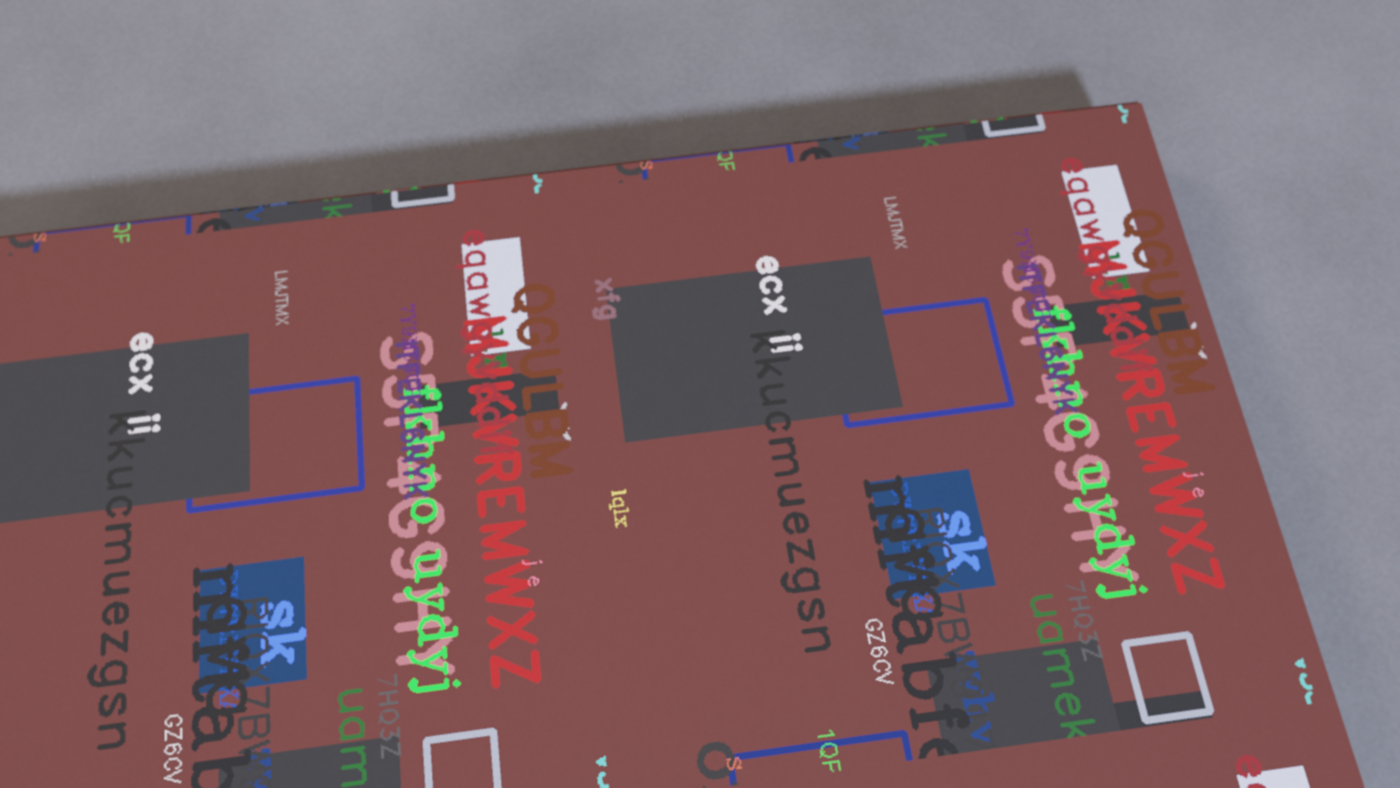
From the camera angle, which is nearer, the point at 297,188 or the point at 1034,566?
the point at 1034,566

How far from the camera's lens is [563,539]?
0.184 m

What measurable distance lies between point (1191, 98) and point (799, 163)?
0.068 metres

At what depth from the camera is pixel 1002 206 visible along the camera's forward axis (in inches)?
8.04

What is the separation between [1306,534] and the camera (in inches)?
7.82

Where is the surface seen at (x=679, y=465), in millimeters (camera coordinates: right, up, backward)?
(-3, -9, -188)

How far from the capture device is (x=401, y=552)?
183 millimetres

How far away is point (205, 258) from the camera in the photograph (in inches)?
7.92

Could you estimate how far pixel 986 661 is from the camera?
0.177m

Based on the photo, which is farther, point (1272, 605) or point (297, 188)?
point (297, 188)

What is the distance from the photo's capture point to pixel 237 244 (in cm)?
20.2

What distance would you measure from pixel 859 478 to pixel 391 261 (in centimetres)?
7.0

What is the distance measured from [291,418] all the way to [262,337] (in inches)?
0.51

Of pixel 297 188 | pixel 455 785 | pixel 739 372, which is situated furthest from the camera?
pixel 297 188

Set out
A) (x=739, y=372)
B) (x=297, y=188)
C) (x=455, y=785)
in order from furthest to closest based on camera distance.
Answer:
(x=297, y=188), (x=739, y=372), (x=455, y=785)

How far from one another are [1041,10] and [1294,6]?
0.134ft

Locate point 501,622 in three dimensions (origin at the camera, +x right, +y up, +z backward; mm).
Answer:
(-24, -28, -179)

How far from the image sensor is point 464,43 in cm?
23.5

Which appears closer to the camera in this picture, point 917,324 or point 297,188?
point 917,324

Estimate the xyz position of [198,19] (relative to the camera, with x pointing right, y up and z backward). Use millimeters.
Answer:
(-81, 60, -237)

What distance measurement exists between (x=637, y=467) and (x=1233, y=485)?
76mm

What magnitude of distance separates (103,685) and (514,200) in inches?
3.23

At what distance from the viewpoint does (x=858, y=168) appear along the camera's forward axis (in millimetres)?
207
